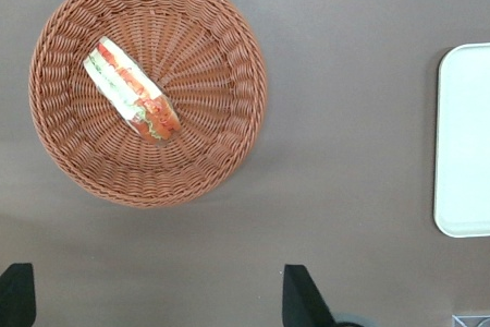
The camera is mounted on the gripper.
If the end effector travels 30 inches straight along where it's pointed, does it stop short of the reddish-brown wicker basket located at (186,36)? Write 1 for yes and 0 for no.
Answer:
0
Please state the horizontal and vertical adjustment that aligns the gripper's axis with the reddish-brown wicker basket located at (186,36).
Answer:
right: 0.2 inches, up: 4.5 inches
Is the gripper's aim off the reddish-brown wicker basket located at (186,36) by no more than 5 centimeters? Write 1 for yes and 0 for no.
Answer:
0
